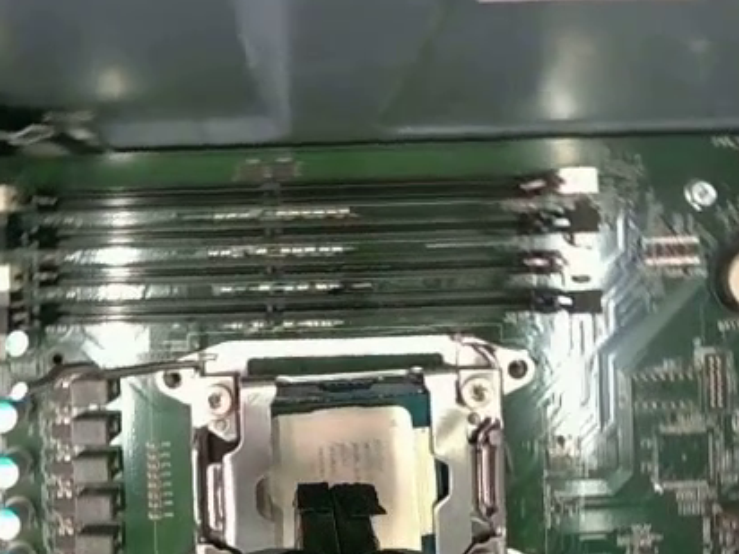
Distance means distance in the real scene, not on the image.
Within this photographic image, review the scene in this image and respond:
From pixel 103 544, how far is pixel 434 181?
13.2 centimetres

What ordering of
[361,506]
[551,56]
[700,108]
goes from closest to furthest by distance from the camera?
[551,56] < [361,506] < [700,108]

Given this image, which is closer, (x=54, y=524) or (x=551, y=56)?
(x=551, y=56)

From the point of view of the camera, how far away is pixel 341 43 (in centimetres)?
11.2

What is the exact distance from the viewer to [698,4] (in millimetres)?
102

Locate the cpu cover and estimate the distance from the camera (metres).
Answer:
(225, 459), 0.186 metres

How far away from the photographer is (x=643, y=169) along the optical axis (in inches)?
8.03

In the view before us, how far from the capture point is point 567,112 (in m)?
0.18

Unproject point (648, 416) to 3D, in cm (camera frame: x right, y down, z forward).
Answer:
(7.6, 3.8, 20.6)

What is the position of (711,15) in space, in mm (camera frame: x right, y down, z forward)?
(50, -38, 107)

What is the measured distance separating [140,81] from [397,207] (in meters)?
0.08

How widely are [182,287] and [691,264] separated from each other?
14.0 cm

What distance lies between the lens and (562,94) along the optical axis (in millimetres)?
157

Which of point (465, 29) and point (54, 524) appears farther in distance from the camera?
point (54, 524)

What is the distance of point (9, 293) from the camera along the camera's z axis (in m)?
0.17

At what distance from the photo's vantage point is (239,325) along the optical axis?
0.635ft

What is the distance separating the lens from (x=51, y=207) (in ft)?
0.60

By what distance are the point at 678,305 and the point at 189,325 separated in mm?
135
